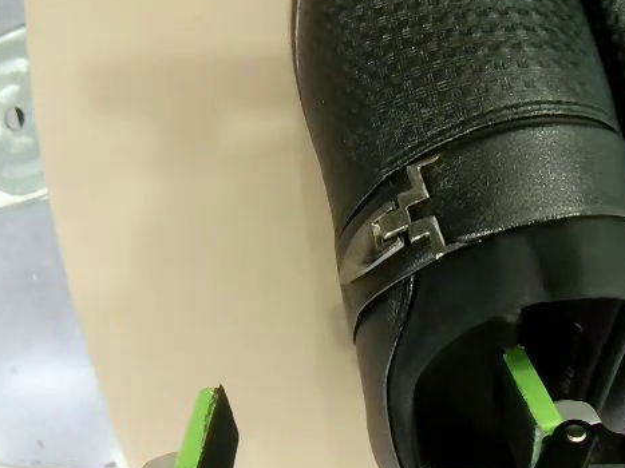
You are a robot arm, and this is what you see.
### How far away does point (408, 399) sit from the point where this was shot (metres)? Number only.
0.119

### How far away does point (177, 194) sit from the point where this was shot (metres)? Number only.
0.177

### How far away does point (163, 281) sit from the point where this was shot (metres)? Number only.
0.188

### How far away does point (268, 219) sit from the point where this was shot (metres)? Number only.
0.184

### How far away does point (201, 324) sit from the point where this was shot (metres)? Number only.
0.196

